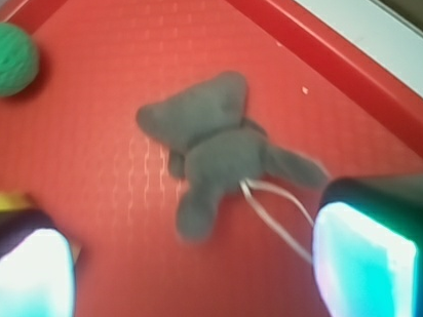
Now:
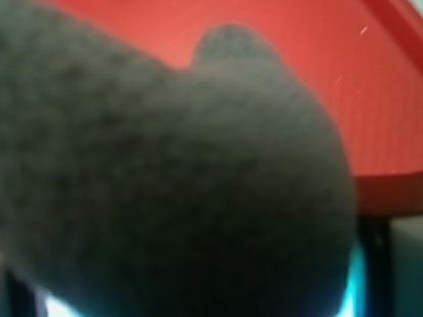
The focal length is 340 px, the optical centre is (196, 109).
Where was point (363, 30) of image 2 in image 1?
[305, 90]
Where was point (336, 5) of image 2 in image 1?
[265, 66]
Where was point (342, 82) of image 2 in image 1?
hidden
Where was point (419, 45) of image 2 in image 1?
[375, 95]
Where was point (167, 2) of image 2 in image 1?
[69, 104]
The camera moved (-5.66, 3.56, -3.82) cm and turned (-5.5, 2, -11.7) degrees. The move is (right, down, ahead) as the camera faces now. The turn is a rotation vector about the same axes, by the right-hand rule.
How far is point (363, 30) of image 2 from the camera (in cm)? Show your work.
In image 1: (305, 90)
Lens distortion: too large to triangulate
Depth by eye ≈ 22.3 cm
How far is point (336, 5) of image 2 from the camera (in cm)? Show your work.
In image 1: (265, 66)
Lens distortion: small
With the camera's turn undone = (265, 66) rotated by (5.5, -2, 11.7) degrees = (264, 47)
Disparity in x = 264 − 336 = -72 px
Pixels from centre = 264 − 196 = 68 px
Depth = (focal length × move right − pixels from centre × move ahead) / disparity = (340 × (-5.66) − 68 × (-3.82)) / (-72) = (-1924.4 − (-259.76)) / (-72) = -1664.64 / (-72) = 23.1 cm
